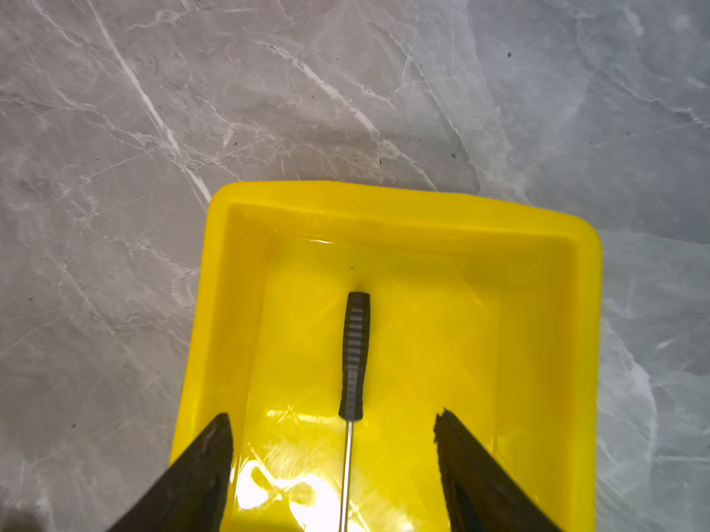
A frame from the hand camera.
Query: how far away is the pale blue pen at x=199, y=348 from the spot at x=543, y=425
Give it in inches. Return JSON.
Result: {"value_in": null}
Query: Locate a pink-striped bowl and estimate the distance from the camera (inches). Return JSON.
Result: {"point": null, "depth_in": null}
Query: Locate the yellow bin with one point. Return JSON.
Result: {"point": [378, 197]}
